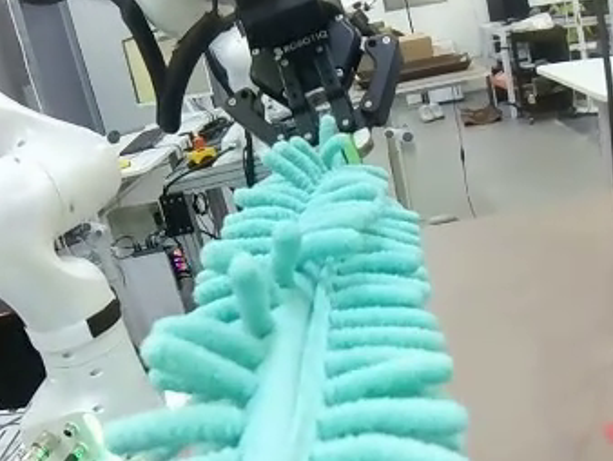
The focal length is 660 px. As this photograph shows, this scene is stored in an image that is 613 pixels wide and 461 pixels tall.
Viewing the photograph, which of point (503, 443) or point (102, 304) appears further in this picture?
point (102, 304)

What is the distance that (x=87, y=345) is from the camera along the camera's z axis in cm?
70.8

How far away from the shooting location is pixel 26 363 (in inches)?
83.98

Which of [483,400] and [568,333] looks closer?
[483,400]

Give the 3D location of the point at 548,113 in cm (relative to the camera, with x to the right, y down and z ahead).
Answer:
(199.0, -97.5, 507.1)

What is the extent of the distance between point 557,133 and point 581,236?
13.166 feet

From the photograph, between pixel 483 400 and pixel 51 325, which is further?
pixel 51 325

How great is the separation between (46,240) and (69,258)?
51 mm

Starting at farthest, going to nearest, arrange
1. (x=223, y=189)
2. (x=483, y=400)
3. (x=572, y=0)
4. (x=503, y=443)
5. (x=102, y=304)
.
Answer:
1. (x=572, y=0)
2. (x=223, y=189)
3. (x=102, y=304)
4. (x=483, y=400)
5. (x=503, y=443)

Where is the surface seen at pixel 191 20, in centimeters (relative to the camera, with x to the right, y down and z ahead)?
(-9.7, -18.0, 53.3)

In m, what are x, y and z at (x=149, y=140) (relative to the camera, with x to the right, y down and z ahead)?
(-0.679, -0.395, 2.767)

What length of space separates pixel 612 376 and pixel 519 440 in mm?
110

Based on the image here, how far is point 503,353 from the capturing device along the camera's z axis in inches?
22.43

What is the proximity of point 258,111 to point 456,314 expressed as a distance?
324mm

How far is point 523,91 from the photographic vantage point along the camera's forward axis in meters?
5.146

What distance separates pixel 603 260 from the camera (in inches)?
27.01

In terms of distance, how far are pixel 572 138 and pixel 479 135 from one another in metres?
0.744

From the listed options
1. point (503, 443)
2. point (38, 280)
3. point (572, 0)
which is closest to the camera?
point (503, 443)

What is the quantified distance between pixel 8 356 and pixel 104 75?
4.159m

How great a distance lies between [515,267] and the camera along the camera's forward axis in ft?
2.365

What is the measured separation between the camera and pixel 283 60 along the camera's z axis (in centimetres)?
45.2

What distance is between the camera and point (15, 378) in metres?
2.167

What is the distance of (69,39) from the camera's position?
562.2 centimetres
